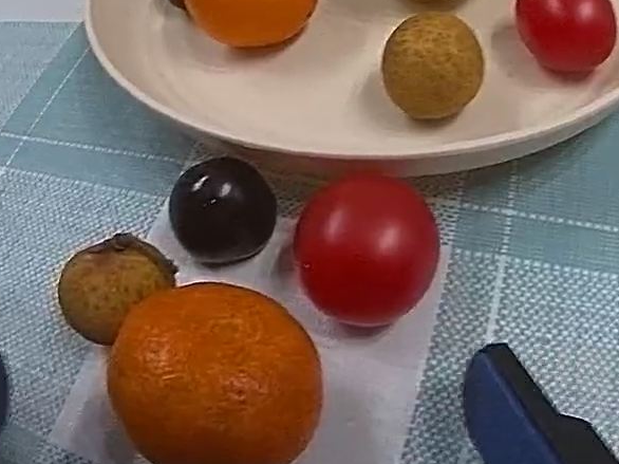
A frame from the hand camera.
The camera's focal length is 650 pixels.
1. Which is the closer of the two, the cream plate at (306, 104) or the red tomato at (364, 242)?
the red tomato
2. width of the red tomato at (364, 242), in centimetres? No need to be exact.
3 cm
3. What is the direct line distance between the red tomato at (364, 242) and the cream plate at (306, 104), in centimetres? No need to be exact.
7 cm
